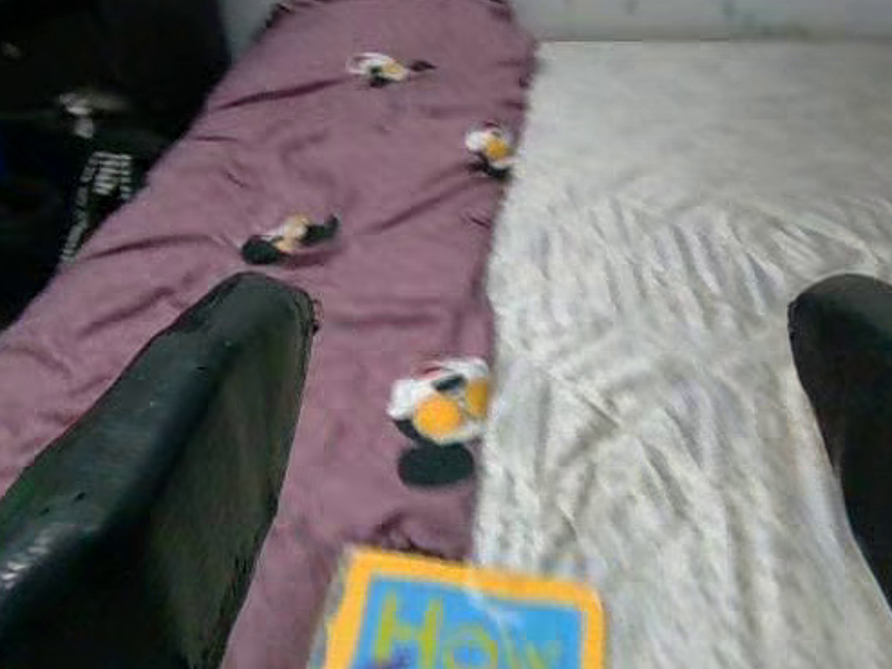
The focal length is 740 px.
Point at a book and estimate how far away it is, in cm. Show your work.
Position in the image: (415, 626)
Edge pixels: (324, 622), (603, 622)
Size in pixels = 603 − 324 = 279 px
Actual size ≈ 16.0 cm
Distance from the camera = focal length × actual size ÷ size in pixels = 740 × 16.0 ÷ 279 = 42.4 cm
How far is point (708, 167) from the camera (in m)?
0.91
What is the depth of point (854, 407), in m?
0.09
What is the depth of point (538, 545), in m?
0.48
